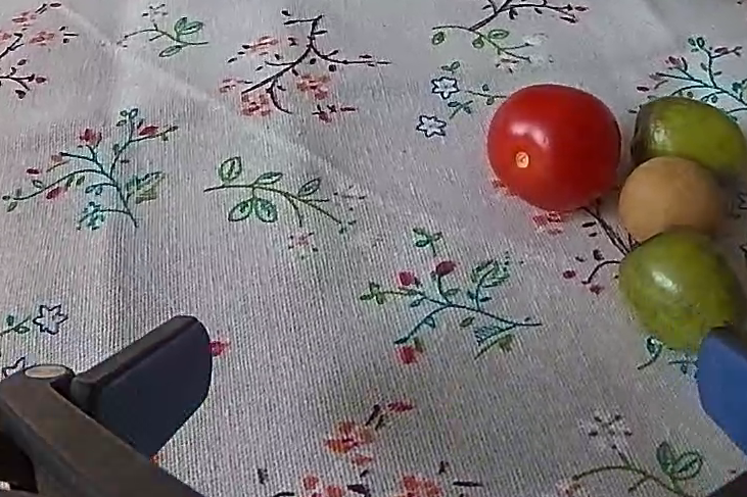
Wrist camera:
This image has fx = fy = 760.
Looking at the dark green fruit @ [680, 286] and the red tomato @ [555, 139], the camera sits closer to the dark green fruit.
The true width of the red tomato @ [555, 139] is 36 mm.
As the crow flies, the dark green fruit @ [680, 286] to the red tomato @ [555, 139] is 51 mm.
